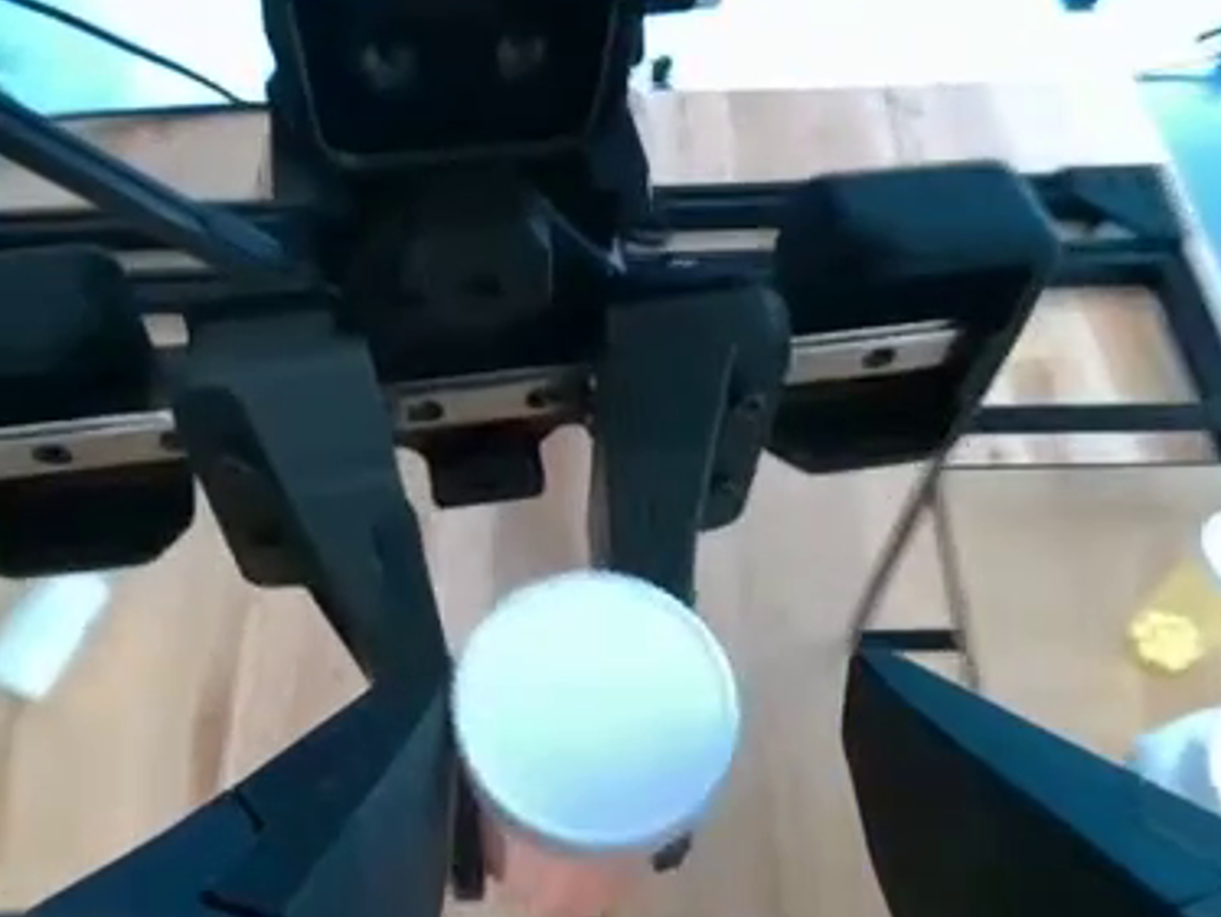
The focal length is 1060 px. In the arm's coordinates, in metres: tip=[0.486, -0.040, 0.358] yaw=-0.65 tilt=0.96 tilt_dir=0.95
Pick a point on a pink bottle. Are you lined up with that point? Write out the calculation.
Pink bottle: pixel (595, 686)
Where the gripper would land if lowered vertically: (672, 694)
Gap right in the image ~ -0.008 m
Gap up in the image ~ -0.001 m
Image right, in the arm's axes = (cos(yaw), sin(yaw)) = (cos(-0.65), sin(-0.65)) = (0.796, -0.605)
Image up, in the arm's axes = (-sin(yaw), cos(yaw)) = (0.605, 0.796)
Move = gap right * image right + gap up * image up = -0.008 * (0.796, -0.605) + (-0.001) * (0.605, 0.796) = (-0.007, 0.004) m
Goal = tip + move = (0.486, -0.040) + (-0.007, 0.004) = (0.479, -0.036) m
Distance to move = sqrt((-0.007)**2 + 0.004**2) = 0.008 m
Lined up (within 0.02 m)? 0.008 < 0.02, so yes
